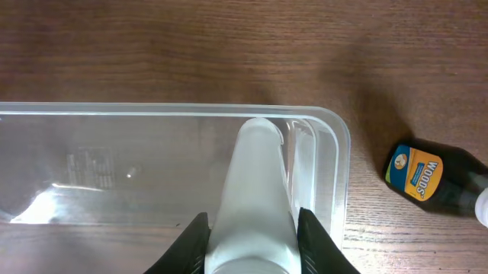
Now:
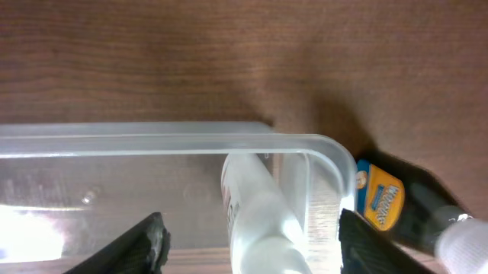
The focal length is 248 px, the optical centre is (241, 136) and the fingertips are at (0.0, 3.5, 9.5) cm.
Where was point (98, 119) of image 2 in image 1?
[177, 98]
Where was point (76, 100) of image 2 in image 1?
[162, 80]
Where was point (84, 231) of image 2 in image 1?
[125, 203]
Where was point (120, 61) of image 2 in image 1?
[200, 51]
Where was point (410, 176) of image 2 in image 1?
[448, 154]
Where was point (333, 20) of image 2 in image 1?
[380, 24]
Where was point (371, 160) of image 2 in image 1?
[411, 145]
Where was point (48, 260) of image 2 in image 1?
[94, 225]
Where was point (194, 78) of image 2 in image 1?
[259, 67]
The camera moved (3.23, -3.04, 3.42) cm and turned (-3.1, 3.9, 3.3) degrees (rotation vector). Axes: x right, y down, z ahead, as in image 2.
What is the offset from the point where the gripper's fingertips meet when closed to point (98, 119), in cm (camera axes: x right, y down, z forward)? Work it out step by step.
Same point in image 1: (177, 98)
Lens distortion: small
With the camera's turn undone = (177, 98) rotated by (3.1, -3.9, -3.3) degrees = (155, 88)
Disparity in x = 155 − 98 = 57 px
Pixels from centre = 155 − 241 = -86 px
Depth = (focal length × move right − pixels from centre × move ahead) / disparity = (248 × 3.23 − (-86) × 3.42) / 57 = (801.04 − (-294.12)) / 57 = 1095.16 / 57 = 19.2 cm
Right of the camera = (x − centre x) × depth / focal length = (98 − 241) × 19.2 / 248 = -11.1 cm
Down from the camera = (y − centre y) × depth / focal length = (119 − 136) × 19.2 / 248 = -1.3 cm
Offset = (right, down, depth) − fingertips = (-11.1, -1.3, 19.2) − (0.0, 3.5, 9.5) = (-11.1, -4.8, 9.7) cm
Between the fingers? no
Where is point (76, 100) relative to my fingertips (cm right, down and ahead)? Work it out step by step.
Same point in image 1: (162, 80)
Lens distortion: small
With the camera's turn undone = (162, 80) rotated by (3.1, -3.9, -3.3) degrees = (138, 69)
Disparity in x = 138 − 76 = 62 px
Pixels from centre = 138 − 241 = -103 px
Depth = (focal length × move right − pixels from centre × move ahead) / disparity = (248 × 3.23 − (-103) × 3.42) / 62 = (801.04 − (-352.26)) / 62 = 1153.3 / 62 = 18.6 cm
Right of the camera ≈ -12.6 cm
Down from the camera ≈ -2.7 cm
Offset = (right, down, depth) − fingertips = (-12.6, -2.7, 18.6) − (0.0, 3.5, 9.5) = (-12.6, -6.2, 9.1) cm
Between the fingers? no
